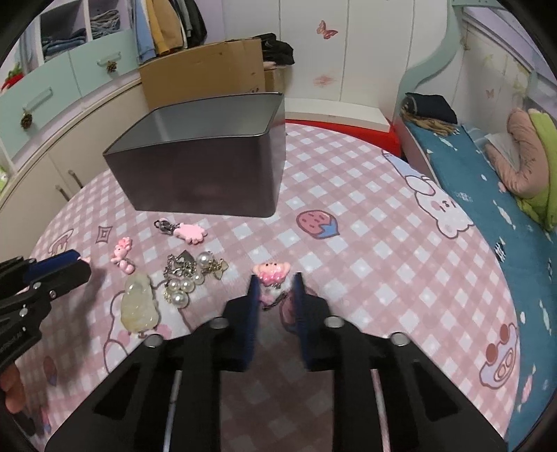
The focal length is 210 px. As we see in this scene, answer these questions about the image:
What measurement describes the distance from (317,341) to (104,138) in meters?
0.908

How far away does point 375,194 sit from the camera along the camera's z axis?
0.175 metres

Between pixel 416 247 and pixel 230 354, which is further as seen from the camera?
pixel 416 247

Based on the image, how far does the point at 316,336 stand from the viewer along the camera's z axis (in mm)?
73

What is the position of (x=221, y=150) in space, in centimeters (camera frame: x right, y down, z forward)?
(-3.2, -4.8, 12.0)

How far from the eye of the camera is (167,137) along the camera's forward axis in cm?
21.1

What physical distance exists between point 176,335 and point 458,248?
223 mm

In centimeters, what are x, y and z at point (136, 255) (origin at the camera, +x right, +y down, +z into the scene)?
(-11.1, 2.0, 14.8)

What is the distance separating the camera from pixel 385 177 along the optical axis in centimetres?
18.9

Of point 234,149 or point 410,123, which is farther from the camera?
point 410,123

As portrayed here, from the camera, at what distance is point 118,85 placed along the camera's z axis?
0.596 m

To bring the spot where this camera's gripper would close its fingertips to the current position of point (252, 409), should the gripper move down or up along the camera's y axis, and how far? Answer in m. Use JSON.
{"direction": "down", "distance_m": 0.057}

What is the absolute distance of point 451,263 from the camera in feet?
0.415

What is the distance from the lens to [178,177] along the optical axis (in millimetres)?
140

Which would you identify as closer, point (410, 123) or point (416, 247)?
point (416, 247)

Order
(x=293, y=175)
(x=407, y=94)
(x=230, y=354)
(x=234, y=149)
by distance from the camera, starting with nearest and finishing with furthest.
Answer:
(x=230, y=354) < (x=234, y=149) < (x=293, y=175) < (x=407, y=94)

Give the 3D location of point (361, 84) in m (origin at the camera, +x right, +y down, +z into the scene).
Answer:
(0.556, -0.937, 1.056)

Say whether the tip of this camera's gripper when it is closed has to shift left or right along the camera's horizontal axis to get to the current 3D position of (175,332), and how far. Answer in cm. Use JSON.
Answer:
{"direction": "left", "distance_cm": 6.2}

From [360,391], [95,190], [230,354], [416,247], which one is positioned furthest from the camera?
[95,190]

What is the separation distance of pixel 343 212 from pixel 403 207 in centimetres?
5.9

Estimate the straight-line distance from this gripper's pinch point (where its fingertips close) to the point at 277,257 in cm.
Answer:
2.3

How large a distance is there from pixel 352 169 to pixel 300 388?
19.0 centimetres

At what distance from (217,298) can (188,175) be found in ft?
0.280

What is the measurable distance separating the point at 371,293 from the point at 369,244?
0.123 ft

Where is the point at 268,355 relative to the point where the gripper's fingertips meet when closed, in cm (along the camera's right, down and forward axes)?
(-0.4, 3.1, -2.6)

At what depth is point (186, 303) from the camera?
12.1cm

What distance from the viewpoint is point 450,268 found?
124 mm
